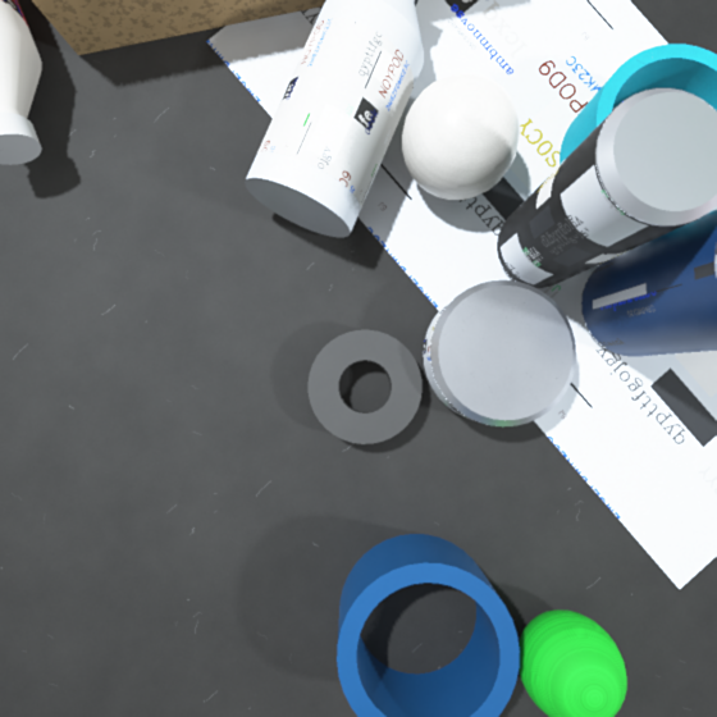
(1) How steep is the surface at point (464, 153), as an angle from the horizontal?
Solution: about 38 deg
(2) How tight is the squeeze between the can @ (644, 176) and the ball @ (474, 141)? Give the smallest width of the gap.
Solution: about 0.019 m
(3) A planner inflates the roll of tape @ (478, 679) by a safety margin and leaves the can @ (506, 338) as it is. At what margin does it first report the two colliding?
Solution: about 0.077 m
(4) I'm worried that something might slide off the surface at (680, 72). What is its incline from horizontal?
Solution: about 90 deg
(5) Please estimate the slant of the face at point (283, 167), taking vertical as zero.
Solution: about 75 deg
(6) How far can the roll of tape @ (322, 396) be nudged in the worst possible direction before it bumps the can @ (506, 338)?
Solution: about 0.005 m
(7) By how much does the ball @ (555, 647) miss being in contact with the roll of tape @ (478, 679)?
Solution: about 0.009 m
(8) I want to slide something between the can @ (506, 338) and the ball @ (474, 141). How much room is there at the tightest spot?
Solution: about 0.051 m
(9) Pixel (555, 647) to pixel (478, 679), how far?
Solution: about 0.047 m
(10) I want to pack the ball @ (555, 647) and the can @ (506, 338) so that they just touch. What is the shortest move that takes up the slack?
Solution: about 0.111 m
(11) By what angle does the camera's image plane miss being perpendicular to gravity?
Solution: about 3 deg
